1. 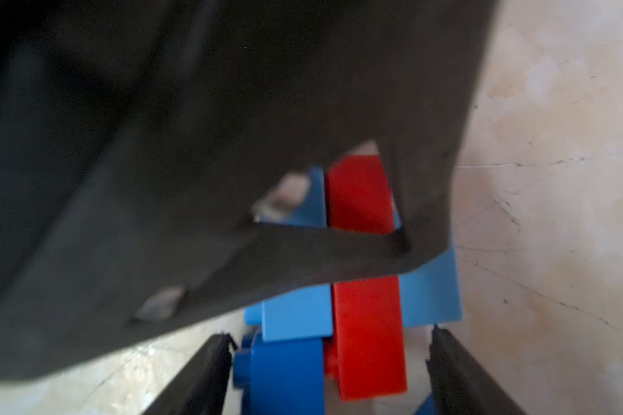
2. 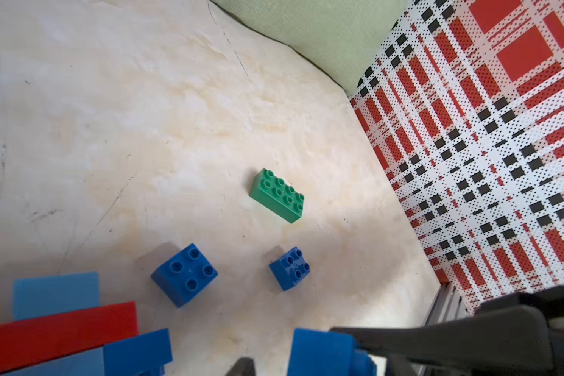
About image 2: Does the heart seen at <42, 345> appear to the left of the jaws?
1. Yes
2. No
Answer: 1.
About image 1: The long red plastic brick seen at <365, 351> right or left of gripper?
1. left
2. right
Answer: 2.
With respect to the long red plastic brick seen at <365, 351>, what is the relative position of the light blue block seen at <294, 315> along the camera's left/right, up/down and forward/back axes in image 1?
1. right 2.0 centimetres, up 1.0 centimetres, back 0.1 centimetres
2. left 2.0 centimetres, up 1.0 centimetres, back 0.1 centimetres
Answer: 2.
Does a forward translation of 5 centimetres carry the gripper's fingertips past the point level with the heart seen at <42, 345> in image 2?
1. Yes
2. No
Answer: 1.
